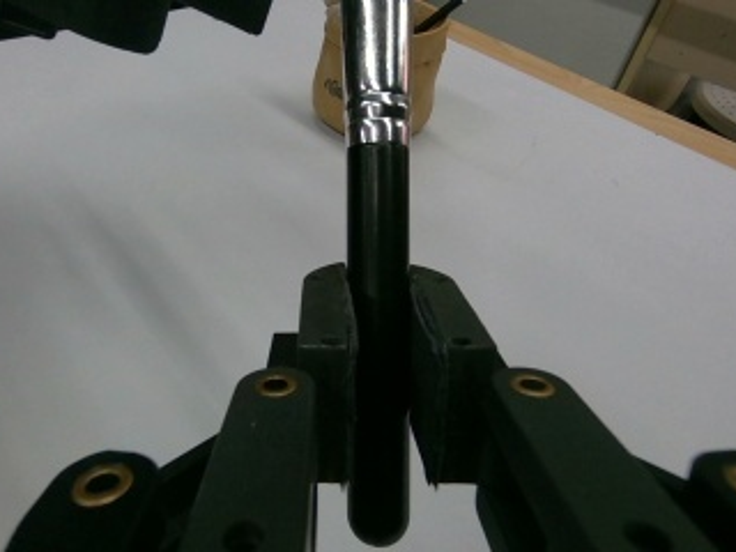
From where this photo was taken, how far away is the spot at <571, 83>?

Roughly 50cm.

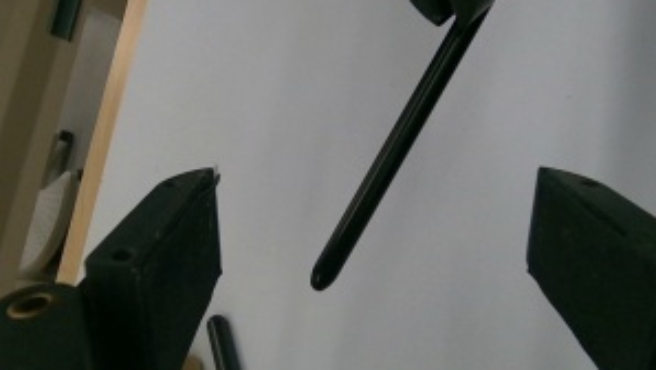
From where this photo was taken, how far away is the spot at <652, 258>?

Roughly 7cm.

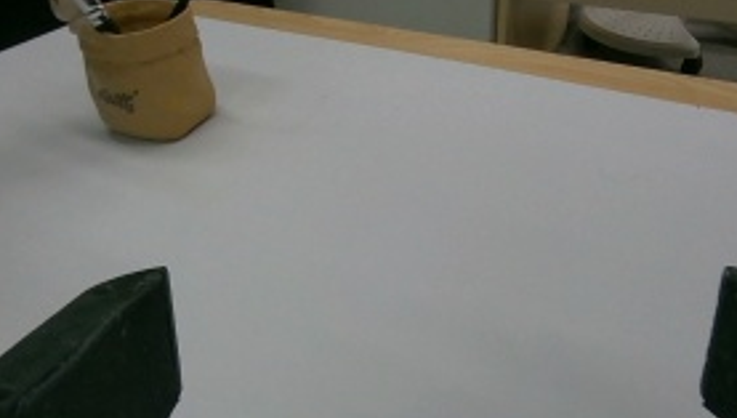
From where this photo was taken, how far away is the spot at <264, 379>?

Roughly 24cm.

